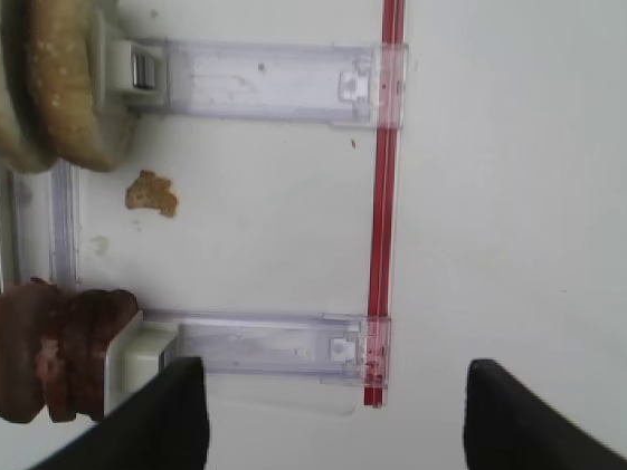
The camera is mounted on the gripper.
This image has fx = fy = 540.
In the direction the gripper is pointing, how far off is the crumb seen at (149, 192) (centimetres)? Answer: 17.3 cm
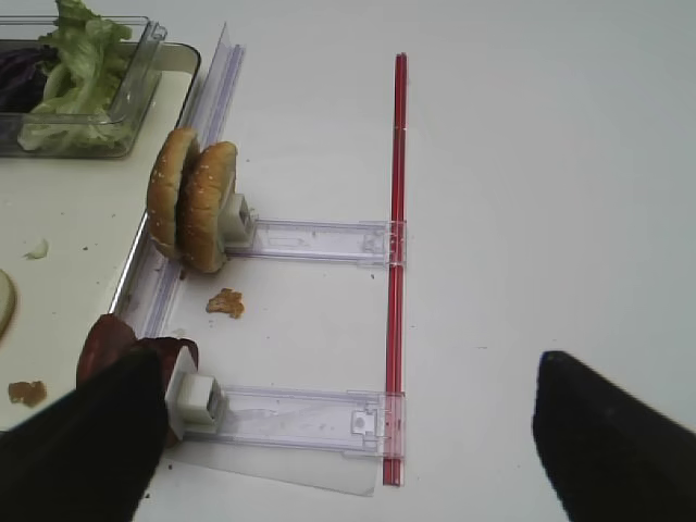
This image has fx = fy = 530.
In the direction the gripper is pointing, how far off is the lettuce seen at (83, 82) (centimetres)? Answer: 37.1 cm
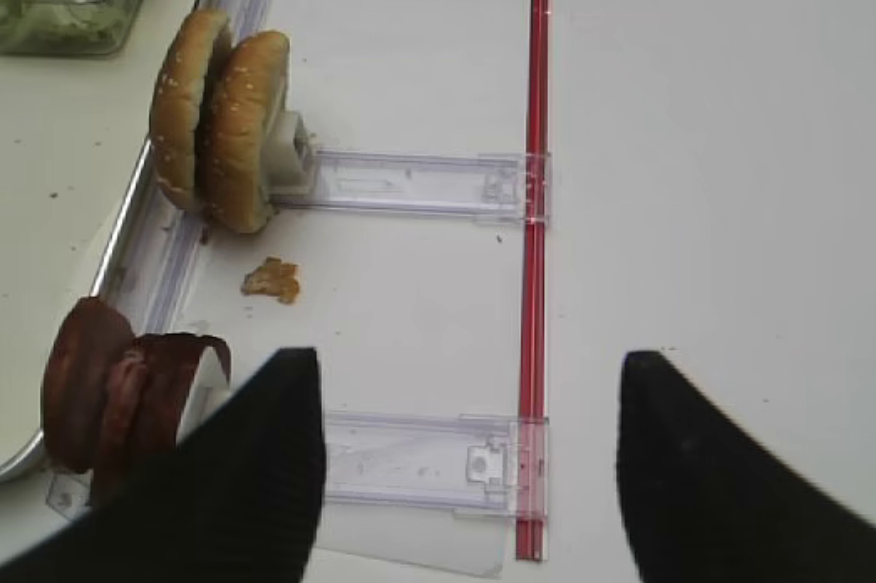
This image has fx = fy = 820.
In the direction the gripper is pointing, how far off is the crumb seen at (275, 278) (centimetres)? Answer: 23.3 cm
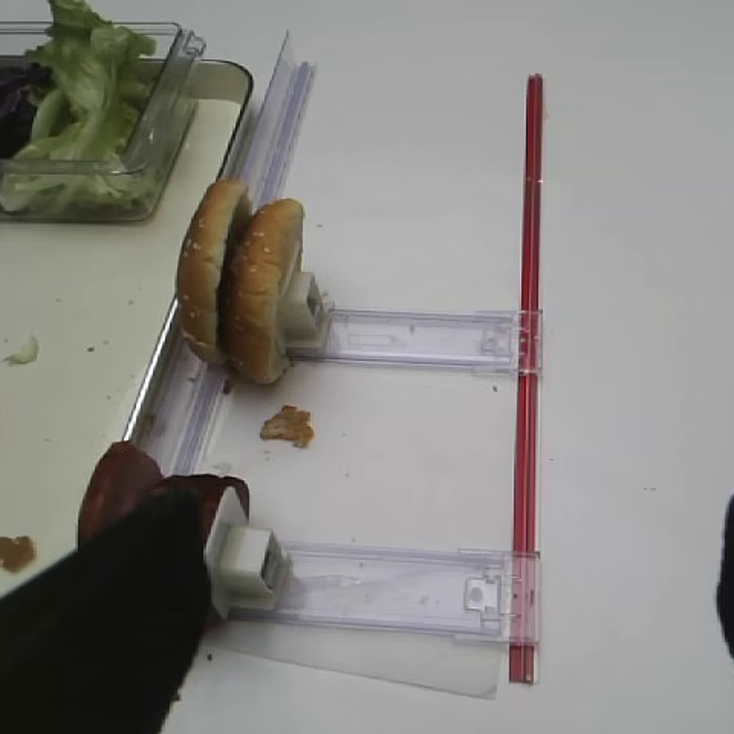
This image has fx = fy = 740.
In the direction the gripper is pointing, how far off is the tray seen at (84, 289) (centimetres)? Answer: 30.7 cm
